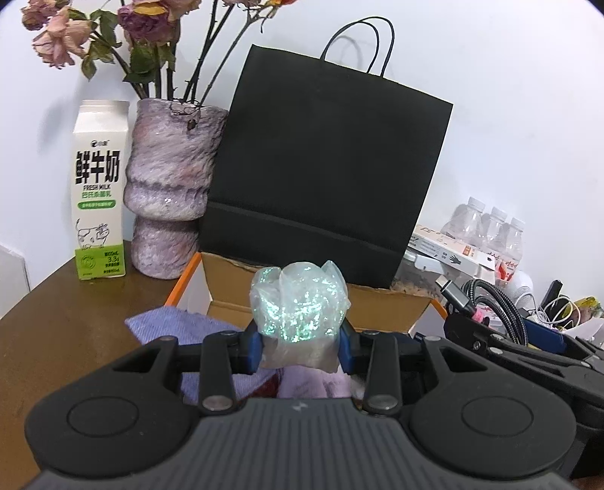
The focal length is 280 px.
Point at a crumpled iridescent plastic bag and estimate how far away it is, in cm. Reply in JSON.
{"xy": [298, 306], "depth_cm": 12.2}
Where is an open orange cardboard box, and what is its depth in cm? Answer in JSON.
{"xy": [189, 276], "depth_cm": 27.1}
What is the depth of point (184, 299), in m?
0.251
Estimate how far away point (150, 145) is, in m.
0.276
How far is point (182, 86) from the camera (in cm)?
36.0
